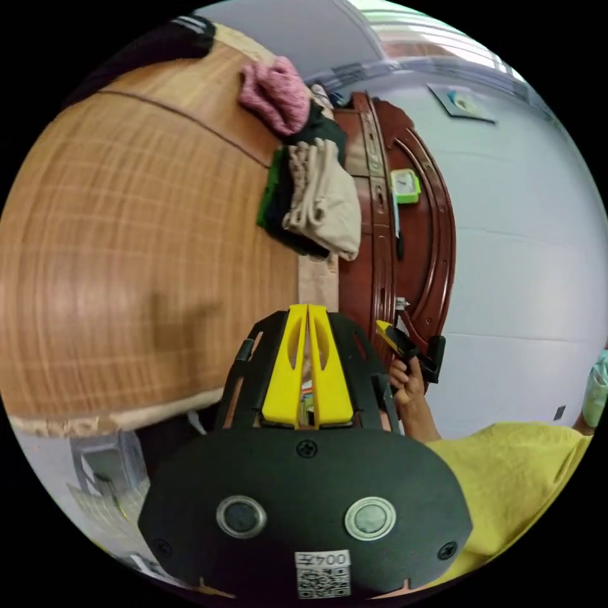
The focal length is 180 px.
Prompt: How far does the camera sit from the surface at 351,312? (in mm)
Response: 869mm

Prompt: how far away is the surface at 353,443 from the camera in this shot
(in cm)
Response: 4.7cm

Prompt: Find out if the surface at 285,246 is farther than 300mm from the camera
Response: yes

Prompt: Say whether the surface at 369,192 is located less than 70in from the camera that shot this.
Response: yes

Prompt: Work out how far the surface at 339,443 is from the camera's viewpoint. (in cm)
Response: 4.7cm

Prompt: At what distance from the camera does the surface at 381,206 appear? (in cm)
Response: 85.5cm

